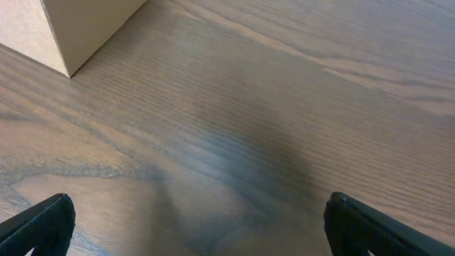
Is the cardboard box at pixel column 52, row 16 located on the left relative to the gripper in this image? Format: JSON
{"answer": true}
fingertips to the cardboard box, forward component along the approach axis only, in mm? Format: JSON
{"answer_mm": 115}
